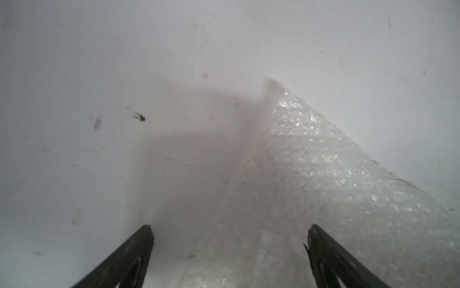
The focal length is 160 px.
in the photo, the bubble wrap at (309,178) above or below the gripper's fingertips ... Above
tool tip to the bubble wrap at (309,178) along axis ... 3.3 centimeters
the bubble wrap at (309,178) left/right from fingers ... Right: 6.0 centimeters
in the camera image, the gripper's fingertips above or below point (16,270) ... Above
